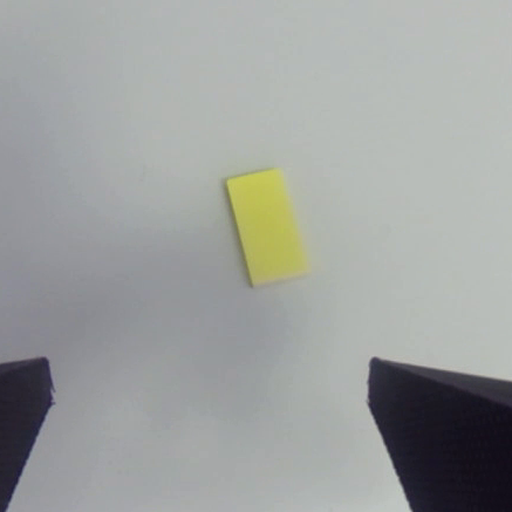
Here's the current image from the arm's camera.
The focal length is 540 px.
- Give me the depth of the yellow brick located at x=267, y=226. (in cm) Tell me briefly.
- Measured from the camera, the yellow brick located at x=267, y=226 is 19.4 cm away.
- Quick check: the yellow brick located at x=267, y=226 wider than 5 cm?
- Nope.
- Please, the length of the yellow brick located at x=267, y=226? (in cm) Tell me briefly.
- The span of the yellow brick located at x=267, y=226 along its longest direction is 4.3 cm.
